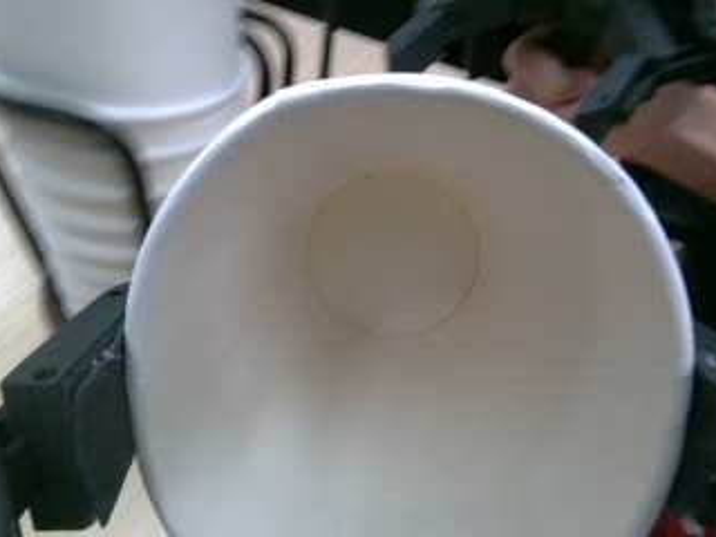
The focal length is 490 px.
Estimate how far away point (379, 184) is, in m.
0.107
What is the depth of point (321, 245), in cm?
11.9
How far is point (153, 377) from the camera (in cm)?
7.7
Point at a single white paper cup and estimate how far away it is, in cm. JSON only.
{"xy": [403, 314], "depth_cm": 12.7}
